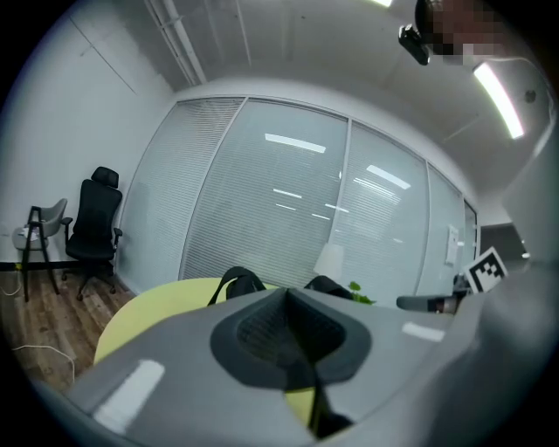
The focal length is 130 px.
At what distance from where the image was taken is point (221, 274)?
2.964 ft

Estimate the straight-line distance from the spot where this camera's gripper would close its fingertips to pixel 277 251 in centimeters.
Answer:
83.9

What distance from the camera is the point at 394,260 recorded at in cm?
93.1

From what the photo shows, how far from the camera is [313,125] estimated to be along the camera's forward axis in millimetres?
1070

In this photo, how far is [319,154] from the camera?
1029 millimetres

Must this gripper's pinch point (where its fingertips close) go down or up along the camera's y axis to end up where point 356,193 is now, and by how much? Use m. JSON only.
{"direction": "up", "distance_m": 0.300}

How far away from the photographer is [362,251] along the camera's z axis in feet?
3.080

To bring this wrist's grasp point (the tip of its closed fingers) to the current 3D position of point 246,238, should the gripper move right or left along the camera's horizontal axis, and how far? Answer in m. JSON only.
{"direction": "left", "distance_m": 0.259}

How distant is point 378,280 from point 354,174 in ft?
3.071

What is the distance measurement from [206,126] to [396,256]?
2.222 m

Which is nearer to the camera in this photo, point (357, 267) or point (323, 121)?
point (357, 267)

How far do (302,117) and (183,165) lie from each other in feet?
4.033

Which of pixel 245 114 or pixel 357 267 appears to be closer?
pixel 357 267

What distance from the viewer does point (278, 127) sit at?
1062mm

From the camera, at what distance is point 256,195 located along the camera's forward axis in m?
0.981

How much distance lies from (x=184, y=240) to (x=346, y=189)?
4.530 ft

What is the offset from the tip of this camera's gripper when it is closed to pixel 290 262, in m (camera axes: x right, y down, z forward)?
(0.060, 0.231, 0.815)

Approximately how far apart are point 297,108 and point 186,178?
1.282 metres

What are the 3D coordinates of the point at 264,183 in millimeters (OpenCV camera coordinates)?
(-130, -306, 993)

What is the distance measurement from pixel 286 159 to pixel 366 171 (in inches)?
28.32

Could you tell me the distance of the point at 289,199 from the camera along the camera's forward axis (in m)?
0.981

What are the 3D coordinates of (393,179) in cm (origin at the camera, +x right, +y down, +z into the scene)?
(109.3, -42.5, 101.7)

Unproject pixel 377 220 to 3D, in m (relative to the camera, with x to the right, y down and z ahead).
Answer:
(0.818, -0.022, 0.969)

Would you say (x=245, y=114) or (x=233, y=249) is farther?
(x=245, y=114)

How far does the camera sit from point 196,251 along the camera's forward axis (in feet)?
3.029
